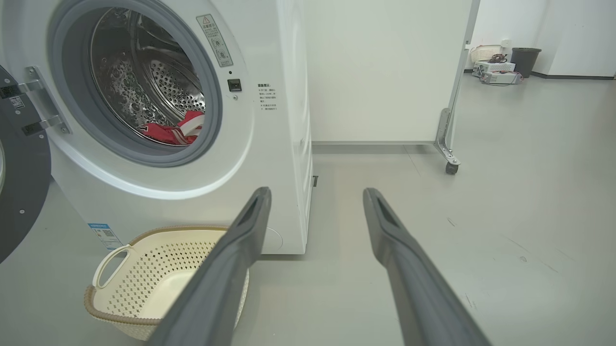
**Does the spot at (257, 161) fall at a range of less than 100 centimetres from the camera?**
yes

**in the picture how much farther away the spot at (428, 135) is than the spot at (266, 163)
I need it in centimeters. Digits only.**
55.8

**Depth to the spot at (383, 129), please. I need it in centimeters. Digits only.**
101.6

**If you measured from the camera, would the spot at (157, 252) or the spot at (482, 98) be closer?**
spot at (157, 252)

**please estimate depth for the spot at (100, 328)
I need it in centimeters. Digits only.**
48.9

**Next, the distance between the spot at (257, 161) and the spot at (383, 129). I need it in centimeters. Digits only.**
72.4

